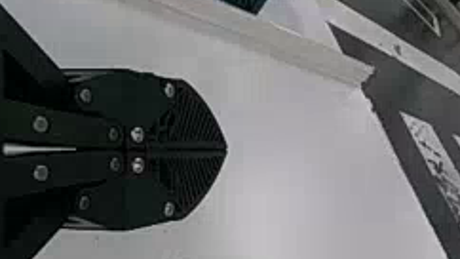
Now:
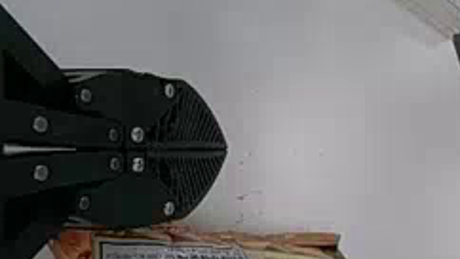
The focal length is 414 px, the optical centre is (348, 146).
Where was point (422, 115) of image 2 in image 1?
[338, 159]
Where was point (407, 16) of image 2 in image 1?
[314, 77]
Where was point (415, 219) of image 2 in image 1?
[341, 251]
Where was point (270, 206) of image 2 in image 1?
out of view
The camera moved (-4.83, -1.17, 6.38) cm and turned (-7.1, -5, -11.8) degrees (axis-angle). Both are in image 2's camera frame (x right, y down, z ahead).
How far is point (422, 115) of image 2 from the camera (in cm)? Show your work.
Same point in image 1: (338, 159)
Lens distortion: small
Without the rotation = (338, 159) rotated by (7.1, 5, 11.8) degrees = (377, 109)
Disparity in x = 377 - 422 = -45 px
Pixels from centre = 377 - 348 = 29 px
Depth = (focal length × move right - pixels from centre × move ahead) / disparity = (414 × (-4.83) - 29 × 6.38) / (-45) = (-1999.62 - 185.02) / (-45) = -2184.64 / (-45) = 48.5 cm
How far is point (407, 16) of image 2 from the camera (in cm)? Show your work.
Same point in image 1: (314, 77)
Lens distortion: small
Without the rotation = (314, 77) rotated by (7.1, 5, 11.8) degrees = (370, 21)
Disparity in x = 370 - 407 = -37 px
Pixels from centre = 370 - 348 = 22 px
Depth = (focal length × move right - pixels from centre × move ahead) / disparity = (414 × (-4.83) - 22 × 6.38) / (-37) = (-1999.62 - 140.36) / (-37) = -2139.98 / (-37) = 57.8 cm
